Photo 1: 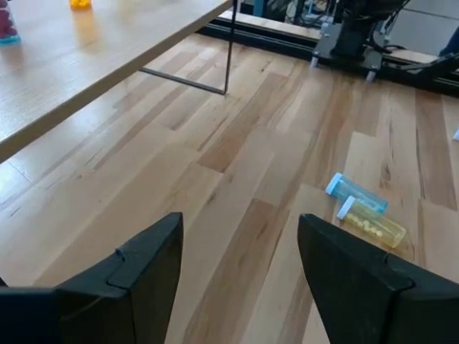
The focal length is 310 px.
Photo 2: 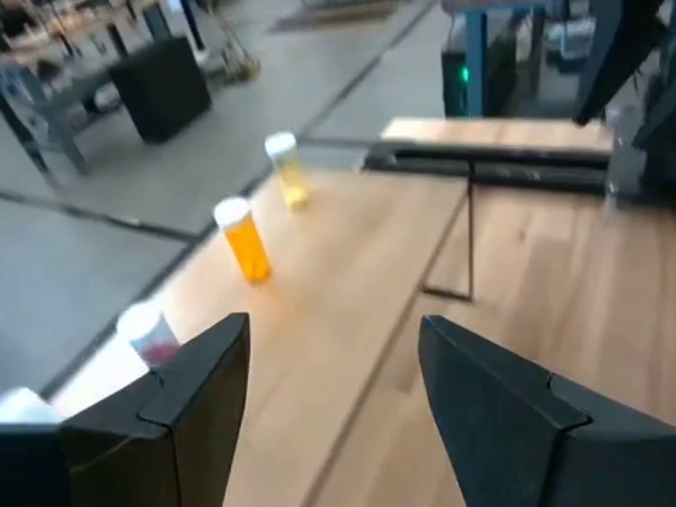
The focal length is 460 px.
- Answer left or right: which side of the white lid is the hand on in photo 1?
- left
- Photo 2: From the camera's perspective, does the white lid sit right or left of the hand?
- left
